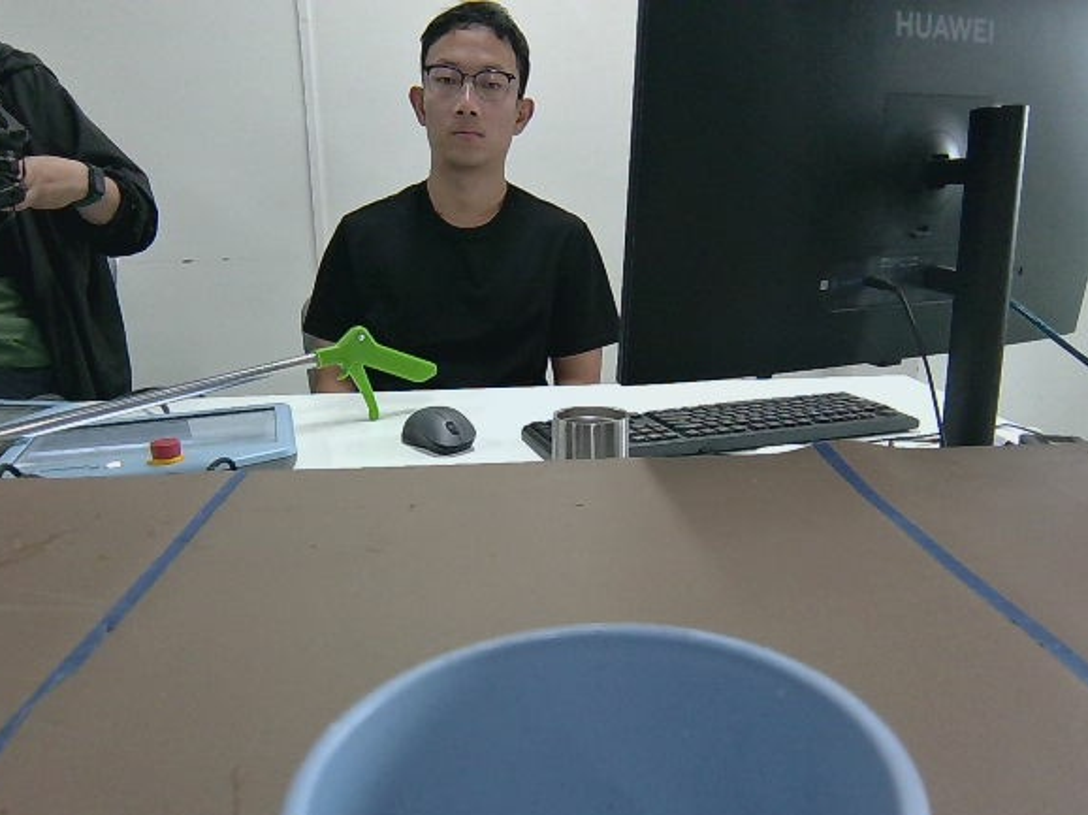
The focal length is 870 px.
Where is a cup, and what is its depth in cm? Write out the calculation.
Location: (580, 431)
Endpoints: (552, 432), (627, 432)
Span in pixels = 627 - 552 = 75 px
Physical span ≈ 5.5 cm
Distance from the camera = focal length × physical span / span in pixels = 870 × 5.5 / 75 = 63.8 cm
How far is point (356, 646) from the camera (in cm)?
36.6
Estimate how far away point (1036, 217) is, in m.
0.777
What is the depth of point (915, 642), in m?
0.360
